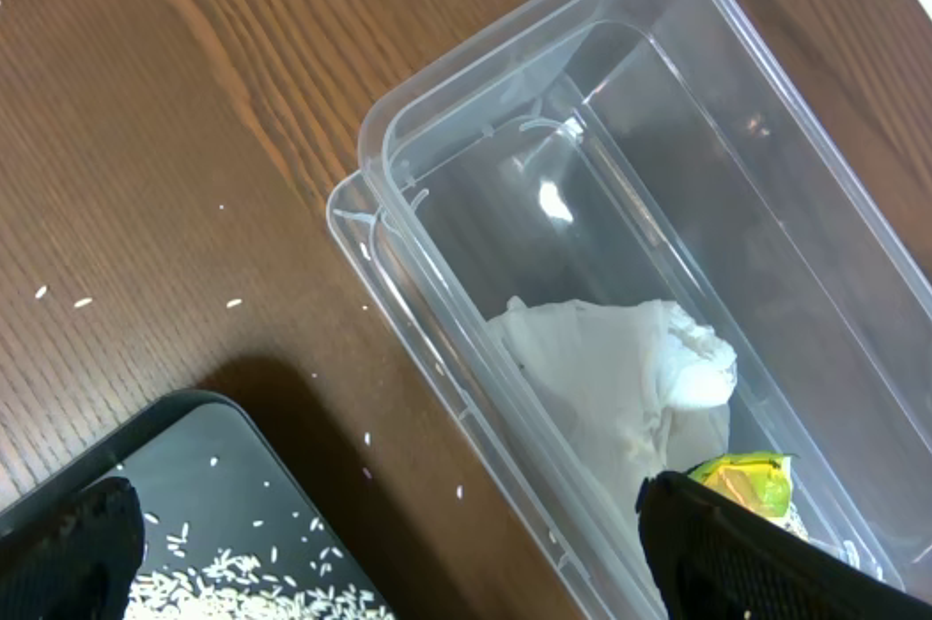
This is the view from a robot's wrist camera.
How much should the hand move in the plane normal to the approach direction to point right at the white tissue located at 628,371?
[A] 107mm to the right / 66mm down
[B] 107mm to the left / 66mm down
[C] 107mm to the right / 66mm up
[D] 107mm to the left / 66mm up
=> [A]
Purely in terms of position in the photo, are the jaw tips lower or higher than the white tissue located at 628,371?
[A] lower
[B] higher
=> [A]
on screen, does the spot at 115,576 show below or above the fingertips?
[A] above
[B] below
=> [B]
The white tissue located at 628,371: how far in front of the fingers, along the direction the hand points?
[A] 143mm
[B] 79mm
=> [A]
